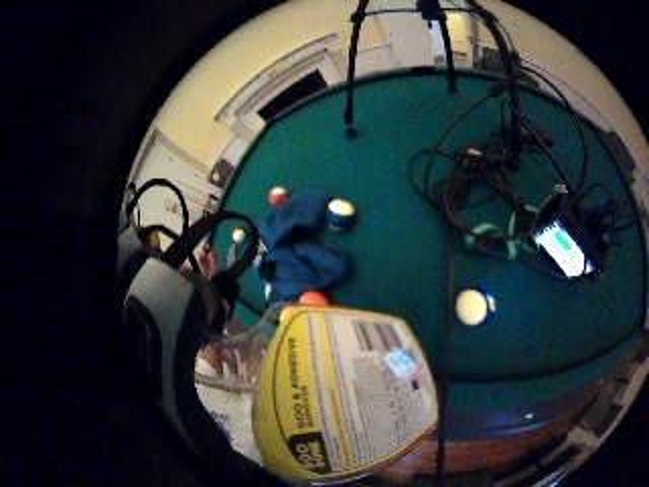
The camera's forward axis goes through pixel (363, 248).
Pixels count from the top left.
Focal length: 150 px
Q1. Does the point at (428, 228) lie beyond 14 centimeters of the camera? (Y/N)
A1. Y

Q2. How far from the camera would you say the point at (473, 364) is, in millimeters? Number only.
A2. 167

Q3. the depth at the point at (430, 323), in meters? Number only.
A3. 0.214

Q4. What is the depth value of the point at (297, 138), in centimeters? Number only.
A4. 55.2

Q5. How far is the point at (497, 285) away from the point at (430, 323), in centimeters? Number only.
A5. 12.4

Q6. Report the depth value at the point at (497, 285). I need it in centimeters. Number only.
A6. 18.4

